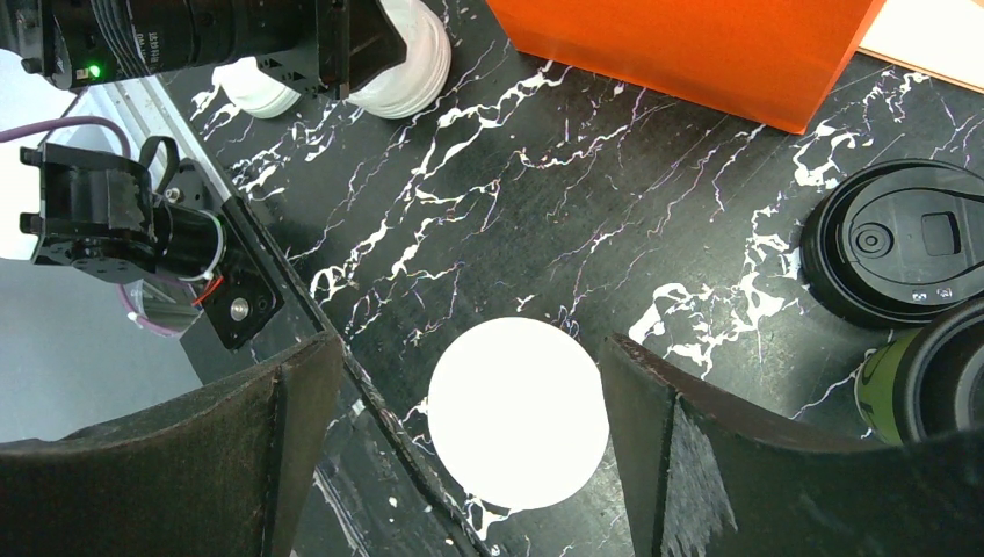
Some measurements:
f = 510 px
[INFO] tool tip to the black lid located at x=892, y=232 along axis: 0.097m
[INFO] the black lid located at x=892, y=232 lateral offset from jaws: right: 0.212m
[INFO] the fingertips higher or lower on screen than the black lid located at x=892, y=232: lower
